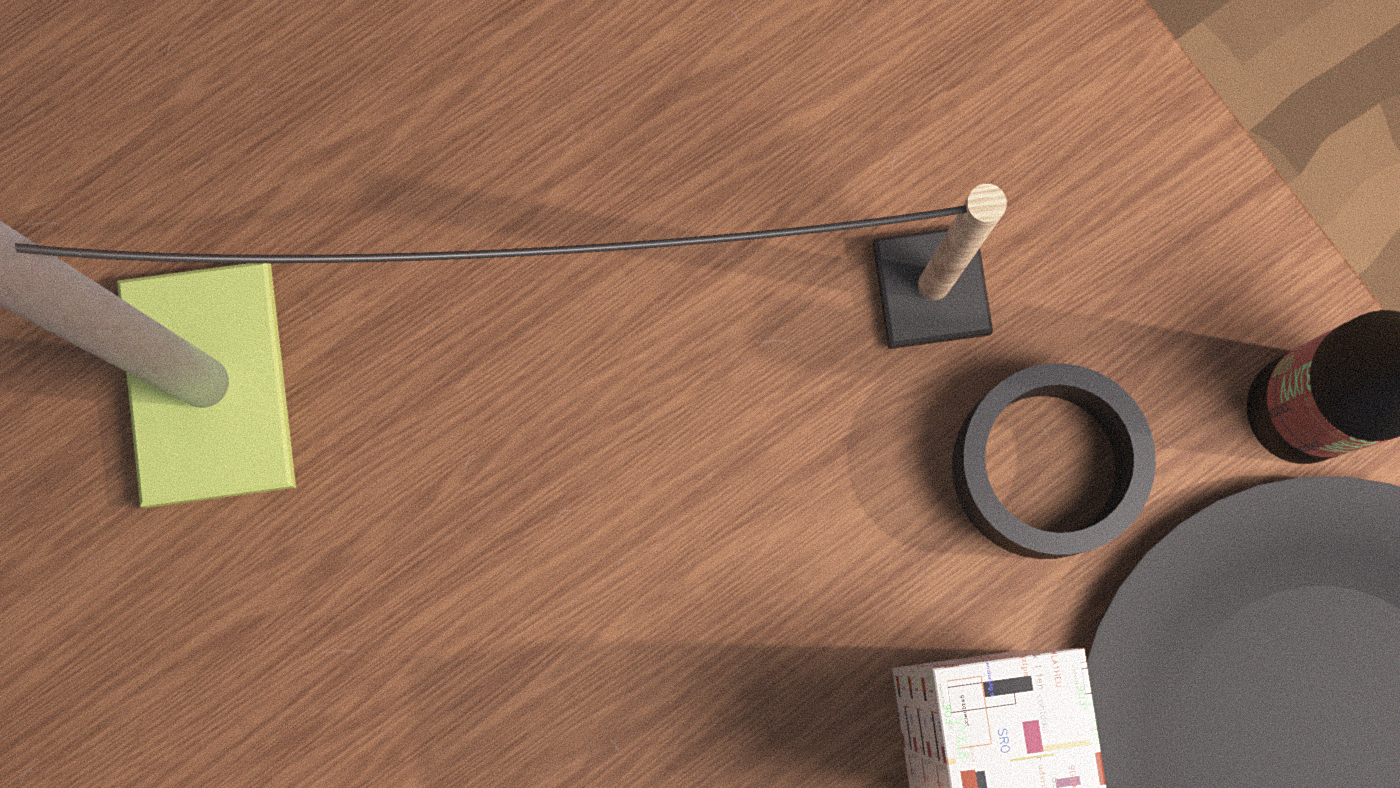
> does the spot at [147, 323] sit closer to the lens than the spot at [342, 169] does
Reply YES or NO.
YES.
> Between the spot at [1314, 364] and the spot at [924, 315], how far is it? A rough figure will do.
About 8 inches.
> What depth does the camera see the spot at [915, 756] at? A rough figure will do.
About 41 inches.
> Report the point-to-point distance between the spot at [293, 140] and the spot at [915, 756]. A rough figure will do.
About 18 inches.
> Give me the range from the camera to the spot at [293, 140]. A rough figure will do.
About 45 inches.
